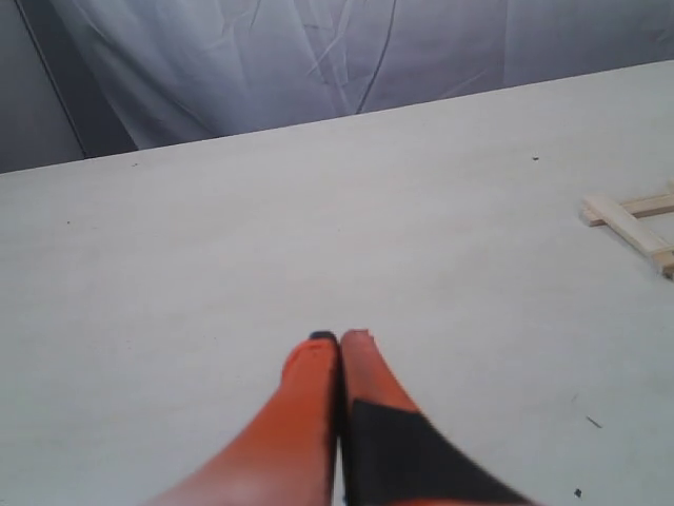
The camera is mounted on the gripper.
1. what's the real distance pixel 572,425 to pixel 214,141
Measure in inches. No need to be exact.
20 in.
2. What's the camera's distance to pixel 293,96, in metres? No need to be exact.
0.80 m.
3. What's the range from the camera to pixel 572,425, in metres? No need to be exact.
0.29 m.
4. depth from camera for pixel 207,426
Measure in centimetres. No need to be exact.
32 cm.
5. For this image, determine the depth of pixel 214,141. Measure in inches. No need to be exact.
26 in.
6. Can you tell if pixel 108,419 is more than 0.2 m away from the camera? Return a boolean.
True
